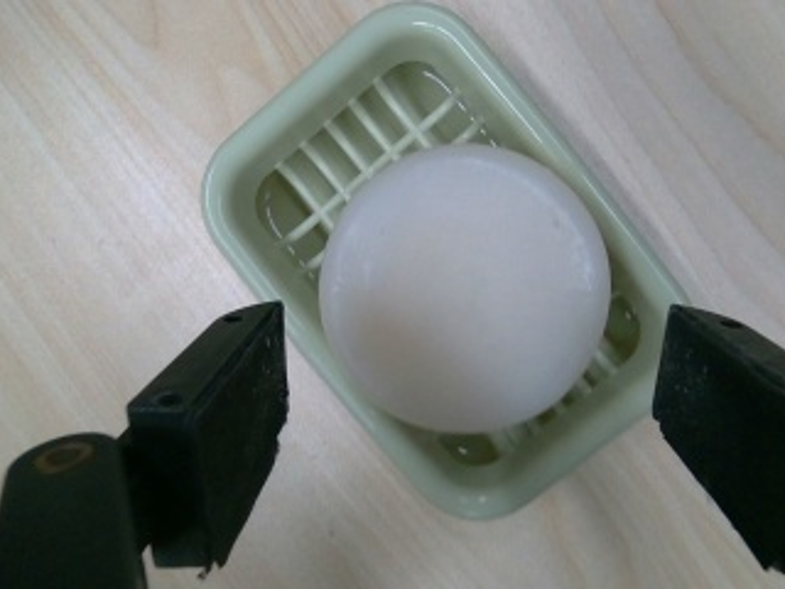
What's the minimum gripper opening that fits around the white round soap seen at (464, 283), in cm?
6.3 cm
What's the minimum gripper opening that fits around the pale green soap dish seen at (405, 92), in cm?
8.4 cm
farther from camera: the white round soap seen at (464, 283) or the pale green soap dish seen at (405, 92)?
the pale green soap dish
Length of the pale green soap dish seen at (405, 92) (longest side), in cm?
12.0 cm
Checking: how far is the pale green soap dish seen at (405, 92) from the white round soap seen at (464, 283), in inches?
2.5 in
